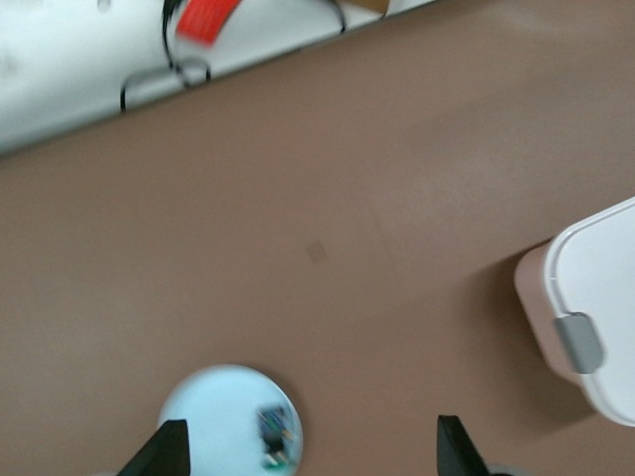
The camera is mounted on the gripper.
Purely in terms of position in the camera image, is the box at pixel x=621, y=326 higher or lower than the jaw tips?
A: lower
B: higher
B
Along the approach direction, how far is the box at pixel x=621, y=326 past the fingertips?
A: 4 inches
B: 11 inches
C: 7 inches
B
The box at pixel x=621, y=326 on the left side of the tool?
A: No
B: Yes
A
